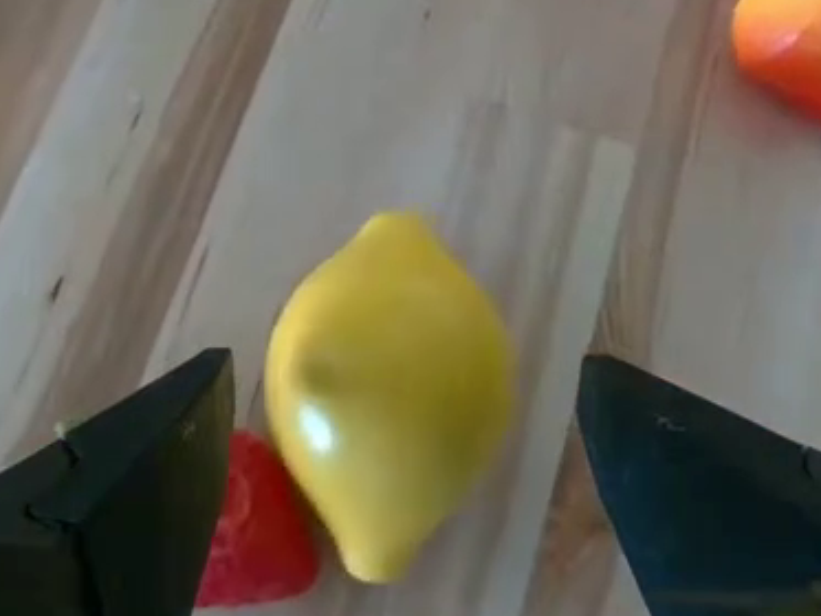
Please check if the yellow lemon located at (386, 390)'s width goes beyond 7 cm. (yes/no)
no
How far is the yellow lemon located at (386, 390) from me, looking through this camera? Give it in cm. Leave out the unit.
11.0
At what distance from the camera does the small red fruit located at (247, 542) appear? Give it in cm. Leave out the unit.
12.0
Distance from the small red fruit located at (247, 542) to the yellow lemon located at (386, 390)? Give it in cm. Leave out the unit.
3.7
